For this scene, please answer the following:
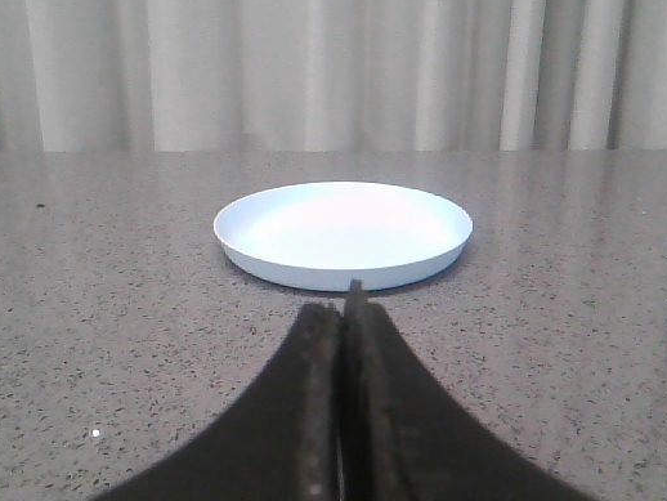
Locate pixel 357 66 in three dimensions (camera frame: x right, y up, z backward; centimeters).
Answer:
(2.8, 21.8, -73.4)

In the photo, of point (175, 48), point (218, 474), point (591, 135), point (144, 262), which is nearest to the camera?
point (218, 474)

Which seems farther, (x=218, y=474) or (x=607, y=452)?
(x=607, y=452)

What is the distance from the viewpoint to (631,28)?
0.734m

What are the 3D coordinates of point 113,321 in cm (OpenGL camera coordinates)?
(-12.3, -3.9, -36.1)

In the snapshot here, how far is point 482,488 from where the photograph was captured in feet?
0.213

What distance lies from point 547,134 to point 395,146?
19.0cm

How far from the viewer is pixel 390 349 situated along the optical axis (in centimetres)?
10.0

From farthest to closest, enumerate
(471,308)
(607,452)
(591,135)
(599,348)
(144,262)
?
(591,135), (144,262), (471,308), (599,348), (607,452)

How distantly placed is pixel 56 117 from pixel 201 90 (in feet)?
0.565

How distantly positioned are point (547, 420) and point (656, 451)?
42 mm

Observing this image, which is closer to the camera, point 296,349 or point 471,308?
point 296,349

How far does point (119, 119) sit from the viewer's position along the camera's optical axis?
0.767m

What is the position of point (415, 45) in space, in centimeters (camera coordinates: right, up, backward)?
(9.5, 23.8, -71.9)

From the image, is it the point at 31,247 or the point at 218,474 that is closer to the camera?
the point at 218,474

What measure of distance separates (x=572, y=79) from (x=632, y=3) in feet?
0.356

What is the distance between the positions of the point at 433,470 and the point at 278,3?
0.709m

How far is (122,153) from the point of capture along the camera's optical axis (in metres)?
0.750

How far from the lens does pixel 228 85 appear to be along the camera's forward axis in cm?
73.8

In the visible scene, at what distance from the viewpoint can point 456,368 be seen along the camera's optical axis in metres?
0.313

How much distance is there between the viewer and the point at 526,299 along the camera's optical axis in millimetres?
384

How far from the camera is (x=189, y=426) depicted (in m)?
0.273

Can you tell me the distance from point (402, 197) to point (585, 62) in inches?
14.36
